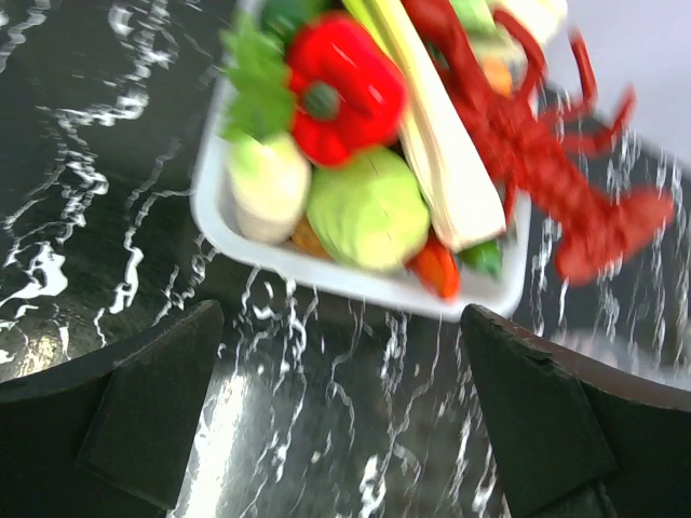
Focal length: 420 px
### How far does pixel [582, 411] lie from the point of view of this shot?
Roughly 7.6 cm.

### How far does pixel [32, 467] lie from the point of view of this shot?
Roughly 6.3 cm.

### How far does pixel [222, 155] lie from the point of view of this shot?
Roughly 26.2 cm.

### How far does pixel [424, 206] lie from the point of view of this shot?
Roughly 29.9 cm.

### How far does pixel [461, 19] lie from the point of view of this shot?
Roughly 32.9 cm.

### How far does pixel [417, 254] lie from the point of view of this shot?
Roughly 31.8 cm.

